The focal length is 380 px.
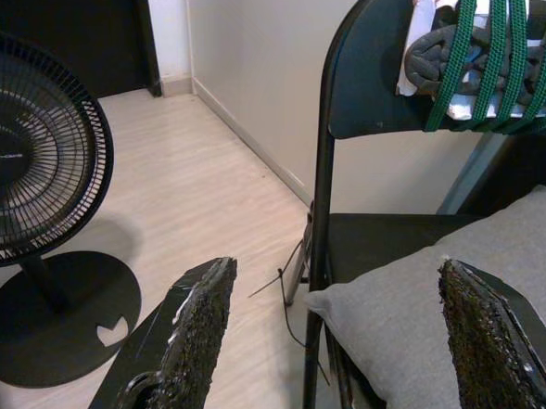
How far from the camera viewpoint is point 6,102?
53.3 centimetres

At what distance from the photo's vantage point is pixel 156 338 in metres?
0.075

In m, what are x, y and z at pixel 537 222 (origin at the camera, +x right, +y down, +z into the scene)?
(0.324, 0.022, 0.452)

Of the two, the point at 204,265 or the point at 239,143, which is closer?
the point at 204,265

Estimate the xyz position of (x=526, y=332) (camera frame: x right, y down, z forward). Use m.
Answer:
(0.049, 0.025, 0.072)

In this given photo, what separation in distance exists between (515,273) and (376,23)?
11.59 inches

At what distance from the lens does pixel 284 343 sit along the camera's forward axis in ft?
2.793

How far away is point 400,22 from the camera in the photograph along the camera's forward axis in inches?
15.07

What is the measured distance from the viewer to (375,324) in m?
0.373

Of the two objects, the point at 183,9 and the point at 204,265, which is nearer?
the point at 204,265

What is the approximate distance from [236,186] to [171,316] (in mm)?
1097

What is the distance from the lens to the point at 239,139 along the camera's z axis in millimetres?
1327

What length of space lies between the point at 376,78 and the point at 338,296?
23.9 centimetres

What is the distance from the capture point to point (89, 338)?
0.810 meters

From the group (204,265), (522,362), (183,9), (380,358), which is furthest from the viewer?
(183,9)

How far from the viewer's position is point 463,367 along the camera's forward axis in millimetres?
91

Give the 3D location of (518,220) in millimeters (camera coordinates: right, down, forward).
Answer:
(306, 20, 460)

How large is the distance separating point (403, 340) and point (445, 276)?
0.915 ft

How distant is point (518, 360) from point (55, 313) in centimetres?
94.6

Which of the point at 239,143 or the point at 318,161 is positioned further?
the point at 239,143

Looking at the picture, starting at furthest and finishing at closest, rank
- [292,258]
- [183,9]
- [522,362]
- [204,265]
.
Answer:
[183,9], [292,258], [204,265], [522,362]

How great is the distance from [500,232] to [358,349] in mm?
229

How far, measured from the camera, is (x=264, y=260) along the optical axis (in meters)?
0.988
